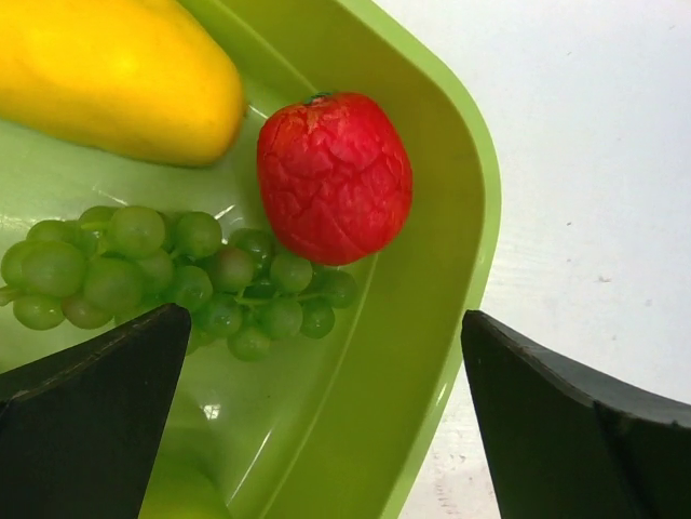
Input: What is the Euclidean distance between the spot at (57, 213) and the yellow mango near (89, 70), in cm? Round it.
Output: 7 cm
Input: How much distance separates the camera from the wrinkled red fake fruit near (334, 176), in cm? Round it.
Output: 16 cm
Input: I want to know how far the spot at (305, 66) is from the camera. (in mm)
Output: 191 mm
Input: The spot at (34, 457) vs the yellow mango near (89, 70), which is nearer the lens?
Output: the spot at (34, 457)
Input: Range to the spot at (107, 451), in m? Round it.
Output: 0.10 m
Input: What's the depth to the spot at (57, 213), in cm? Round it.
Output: 19 cm
